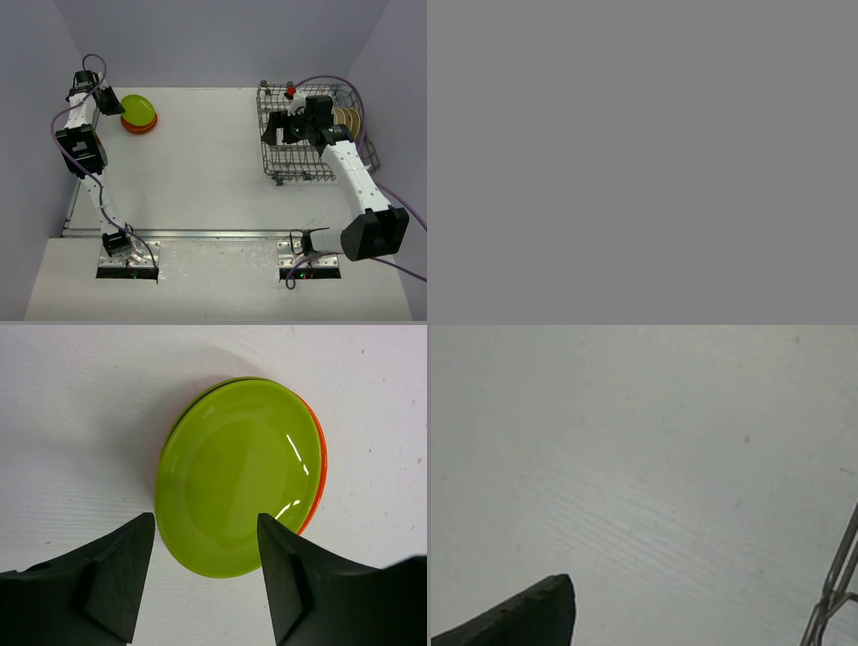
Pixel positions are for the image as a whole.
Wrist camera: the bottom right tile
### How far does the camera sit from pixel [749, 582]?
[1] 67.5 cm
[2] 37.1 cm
2

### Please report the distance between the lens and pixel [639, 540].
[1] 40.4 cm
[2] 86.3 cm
1

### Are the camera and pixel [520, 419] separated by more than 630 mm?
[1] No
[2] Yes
1

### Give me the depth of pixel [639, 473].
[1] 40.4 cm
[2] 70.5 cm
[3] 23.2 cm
1

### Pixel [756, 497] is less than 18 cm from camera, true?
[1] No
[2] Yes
1

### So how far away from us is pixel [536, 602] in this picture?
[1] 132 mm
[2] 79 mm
1

